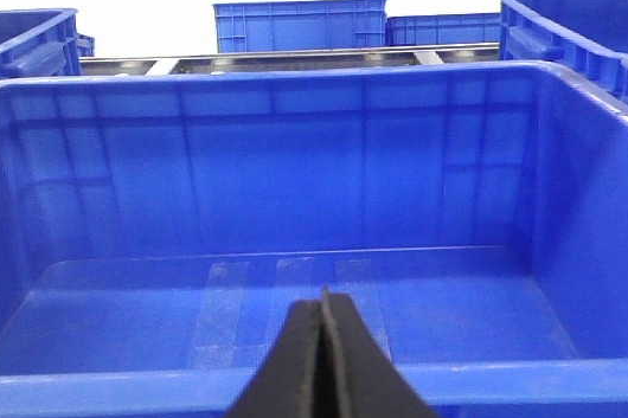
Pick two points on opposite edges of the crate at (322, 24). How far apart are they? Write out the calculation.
Physical span ~ 33.6 cm
Opposite edges: (217, 28), (384, 22)
Span in pixels = sqrt((384 - 217)**2 + (28 - 22)**2) = 167 px
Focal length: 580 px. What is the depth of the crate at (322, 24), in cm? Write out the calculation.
Distance = focal length * physical span / span in pixels = 580 * 33.6 / 167 = 116.7 cm
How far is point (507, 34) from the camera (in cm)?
65.1
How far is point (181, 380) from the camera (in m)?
0.178
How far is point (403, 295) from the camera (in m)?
0.430
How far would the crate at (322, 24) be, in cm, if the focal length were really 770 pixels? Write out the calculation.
Distance = focal length * physical span / span in pixels = 770 * 33.6 / 167 = 154.9 cm
